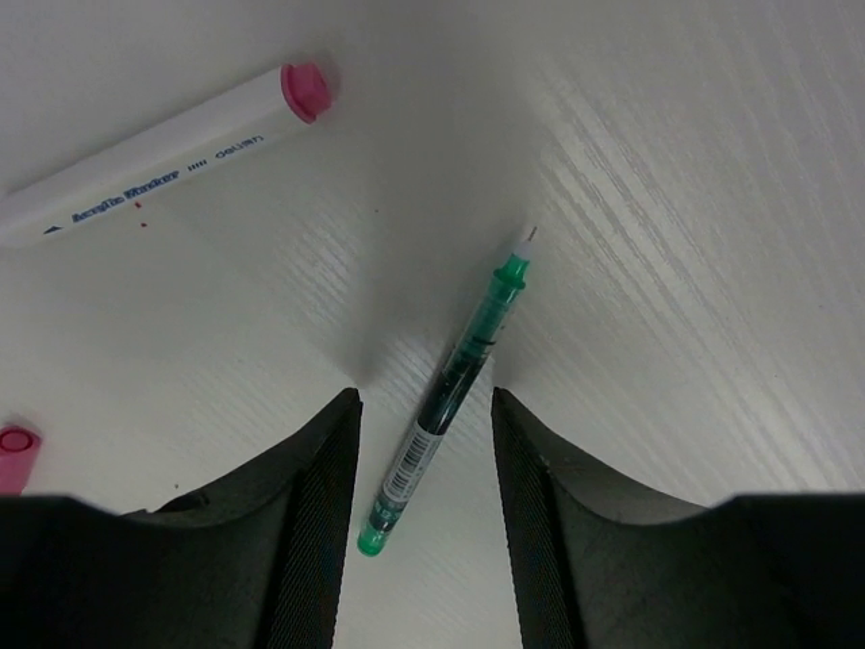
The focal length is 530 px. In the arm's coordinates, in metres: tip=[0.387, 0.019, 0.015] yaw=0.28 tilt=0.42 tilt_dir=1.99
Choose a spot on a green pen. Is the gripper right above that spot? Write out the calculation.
Green pen: pixel (464, 365)
Where the gripper would land: (425, 385)
Error right in the picture: about 0.011 m
Error up in the picture: about 0.009 m
Picture right, in the arm's axes = (cos(yaw), sin(yaw)) = (cos(0.28), sin(0.28)) = (0.961, 0.276)
Picture up, in the arm's axes = (-sin(yaw), cos(yaw)) = (-0.276, 0.961)
Move = error right * picture right + error up * picture up = 0.011 * (0.961, 0.276) + 0.009 * (-0.276, 0.961) = (0.008, 0.012) m
Target = tip + move = (0.387, 0.019) + (0.008, 0.012) = (0.395, 0.031) m
Distance to move = sqrt(0.008^2 + 0.012^2) = 0.014 m
Lined up (within 0.02 m)? 0.014 < 0.02, so yes
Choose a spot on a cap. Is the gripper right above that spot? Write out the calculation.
Cap: pixel (304, 91)
Where the gripper would land: (425, 385)
Error right in the picture: about -0.025 m
Error up in the picture: about 0.080 m
Picture right, in the arm's axes = (cos(yaw), sin(yaw)) = (cos(0.28), sin(0.28)) = (0.961, 0.276)
Picture up, in the arm's axes = (-sin(yaw), cos(yaw)) = (-0.276, 0.961)
Move = error right * picture right + error up * picture up = -0.025 * (0.961, 0.276) + 0.080 * (-0.276, 0.961) = (-0.046, 0.070) m
Target = tip + move = (0.387, 0.019) + (-0.046, 0.070) = (0.341, 0.089) m
Distance to move = sqrt((-0.046)^2 + 0.070^2) = 0.084 m
Lined up (within 0.02 m)? 0.084 >= 0.02, so no
